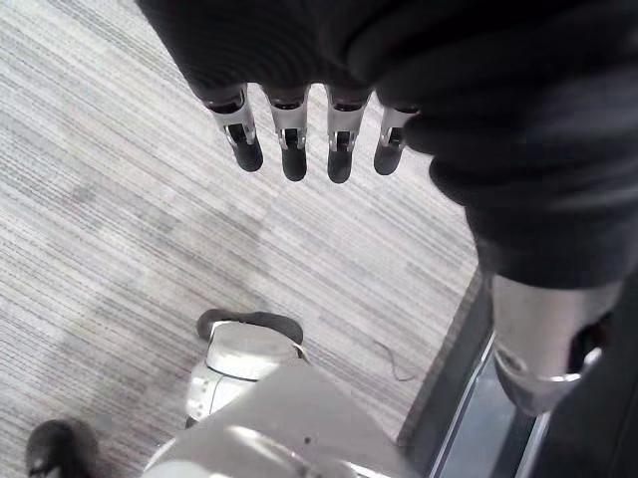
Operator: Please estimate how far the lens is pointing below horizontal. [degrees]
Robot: about 77 deg
